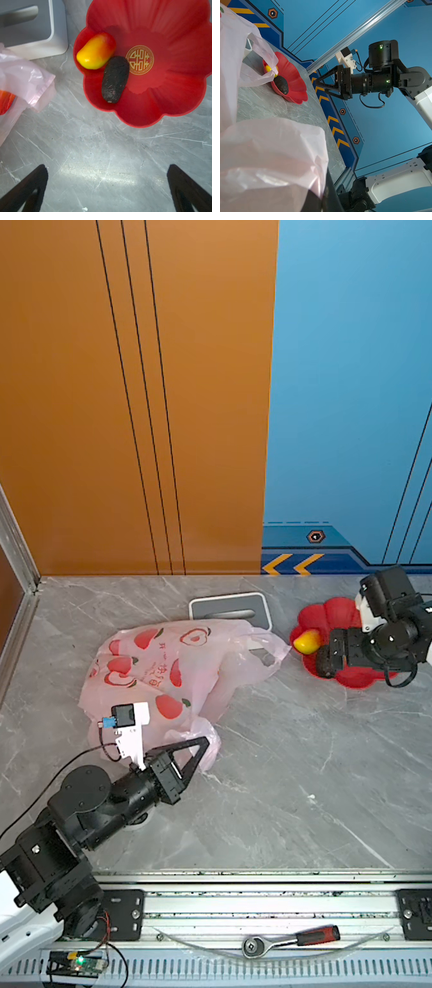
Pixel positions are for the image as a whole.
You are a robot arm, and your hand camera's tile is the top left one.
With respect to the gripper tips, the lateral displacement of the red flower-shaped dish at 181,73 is 144 mm right.
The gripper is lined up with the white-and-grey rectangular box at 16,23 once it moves 185 mm left and 113 mm up.
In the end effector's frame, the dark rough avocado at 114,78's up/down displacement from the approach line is 28 mm up.
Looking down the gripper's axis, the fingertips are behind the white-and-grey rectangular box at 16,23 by 225 mm.
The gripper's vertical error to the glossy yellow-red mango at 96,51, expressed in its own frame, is 69 mm up.
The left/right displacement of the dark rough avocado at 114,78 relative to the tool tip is 13 mm right.
